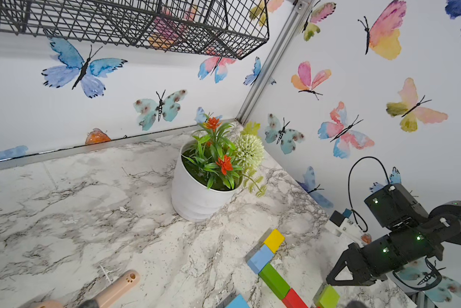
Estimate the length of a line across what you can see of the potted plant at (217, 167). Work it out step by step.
Real span ≈ 15.7 cm
Edge pixels: (215, 117), (219, 208)
Span in the image = √((219 - 215)² + (208 - 117)²) = 91 px
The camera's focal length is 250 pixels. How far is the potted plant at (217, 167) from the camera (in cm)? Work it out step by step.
Depth = focal length × real span / span in the image = 250 × 15.7 / 91 = 43.1 cm
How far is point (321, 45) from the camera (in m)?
0.722
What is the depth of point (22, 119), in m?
0.418
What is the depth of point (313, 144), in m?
0.803
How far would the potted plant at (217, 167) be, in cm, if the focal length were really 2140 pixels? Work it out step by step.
Depth = focal length × real span / span in the image = 2140 × 15.7 / 91 = 369.2 cm
